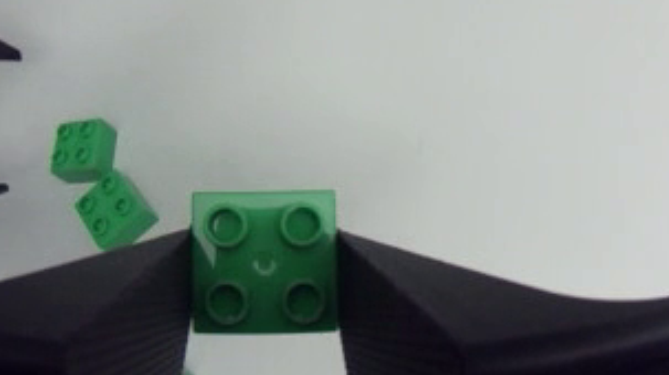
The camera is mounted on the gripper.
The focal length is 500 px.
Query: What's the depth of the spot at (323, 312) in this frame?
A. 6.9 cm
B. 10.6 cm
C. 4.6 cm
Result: B. 10.6 cm
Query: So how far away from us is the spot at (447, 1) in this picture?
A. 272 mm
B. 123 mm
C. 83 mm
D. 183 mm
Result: A. 272 mm
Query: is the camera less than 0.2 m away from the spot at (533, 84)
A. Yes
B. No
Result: B. No
